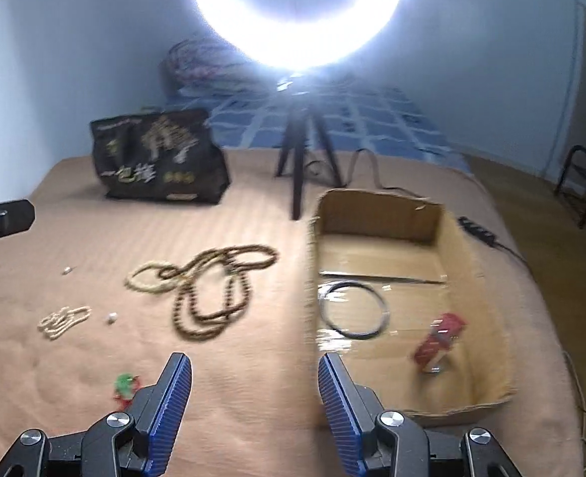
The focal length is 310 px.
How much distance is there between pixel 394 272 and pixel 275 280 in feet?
0.452

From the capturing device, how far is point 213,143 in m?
0.417

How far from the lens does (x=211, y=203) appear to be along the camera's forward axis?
0.461 m

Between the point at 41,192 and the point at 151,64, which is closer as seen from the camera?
the point at 41,192

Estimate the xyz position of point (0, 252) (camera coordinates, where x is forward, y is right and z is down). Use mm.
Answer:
(367, -513, 2)

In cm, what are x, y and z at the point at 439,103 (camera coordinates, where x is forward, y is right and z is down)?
(145.5, 81.5, -75.5)

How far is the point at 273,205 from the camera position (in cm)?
45.9

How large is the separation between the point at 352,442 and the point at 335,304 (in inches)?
9.47

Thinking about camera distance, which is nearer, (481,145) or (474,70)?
(474,70)

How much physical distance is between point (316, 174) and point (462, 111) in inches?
56.40

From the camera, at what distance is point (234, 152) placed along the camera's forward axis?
24.03 inches

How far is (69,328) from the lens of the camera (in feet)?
0.886

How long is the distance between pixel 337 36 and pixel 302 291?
30.8cm

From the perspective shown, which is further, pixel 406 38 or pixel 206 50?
pixel 406 38

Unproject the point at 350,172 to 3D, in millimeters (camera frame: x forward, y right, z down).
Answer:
(553, 106, -122)

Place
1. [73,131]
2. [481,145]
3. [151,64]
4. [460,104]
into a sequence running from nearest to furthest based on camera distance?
[73,131]
[151,64]
[460,104]
[481,145]

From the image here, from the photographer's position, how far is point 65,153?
0.624 metres

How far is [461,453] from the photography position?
0.060m

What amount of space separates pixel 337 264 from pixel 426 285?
10.7 cm

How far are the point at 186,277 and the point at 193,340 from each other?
8.0 cm

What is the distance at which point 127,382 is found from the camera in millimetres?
230

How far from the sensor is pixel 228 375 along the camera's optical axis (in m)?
0.246

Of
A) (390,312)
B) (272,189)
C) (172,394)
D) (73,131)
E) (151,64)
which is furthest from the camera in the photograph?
(151,64)
